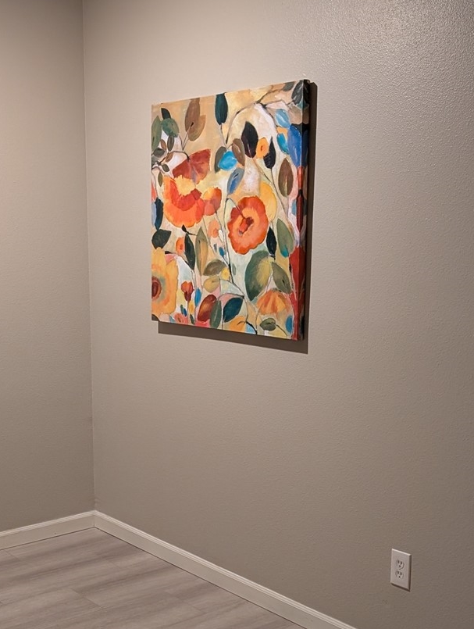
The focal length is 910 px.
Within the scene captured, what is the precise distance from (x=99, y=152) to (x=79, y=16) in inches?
23.5

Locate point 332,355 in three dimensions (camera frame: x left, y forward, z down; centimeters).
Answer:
(-32, 310, 14)

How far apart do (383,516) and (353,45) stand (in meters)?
1.51

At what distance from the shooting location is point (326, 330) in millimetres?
3116

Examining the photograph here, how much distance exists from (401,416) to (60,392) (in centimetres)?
187

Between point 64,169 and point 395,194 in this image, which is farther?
point 64,169

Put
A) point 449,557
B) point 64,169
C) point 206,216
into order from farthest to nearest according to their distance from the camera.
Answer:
point 64,169 → point 206,216 → point 449,557

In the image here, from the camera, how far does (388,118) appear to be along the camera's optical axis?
290 centimetres

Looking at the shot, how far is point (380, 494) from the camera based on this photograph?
296 cm

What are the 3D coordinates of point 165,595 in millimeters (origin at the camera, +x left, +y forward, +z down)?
(284, 3510, 1110)

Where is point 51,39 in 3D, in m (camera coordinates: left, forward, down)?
(0.81, 4.06, -1.19)

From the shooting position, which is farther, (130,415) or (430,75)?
(130,415)

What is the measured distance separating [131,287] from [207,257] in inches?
23.6

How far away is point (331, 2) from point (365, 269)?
866 mm

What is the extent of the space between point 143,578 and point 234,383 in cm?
93

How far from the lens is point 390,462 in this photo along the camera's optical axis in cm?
293

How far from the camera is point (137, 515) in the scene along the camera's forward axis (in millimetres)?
4060

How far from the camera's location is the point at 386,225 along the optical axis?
2.91m

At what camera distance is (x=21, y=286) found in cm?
403

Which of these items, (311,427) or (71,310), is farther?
(71,310)

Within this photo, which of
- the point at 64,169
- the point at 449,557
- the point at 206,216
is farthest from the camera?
the point at 64,169

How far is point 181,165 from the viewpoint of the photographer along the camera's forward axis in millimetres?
3596

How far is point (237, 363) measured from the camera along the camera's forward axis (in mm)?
3476
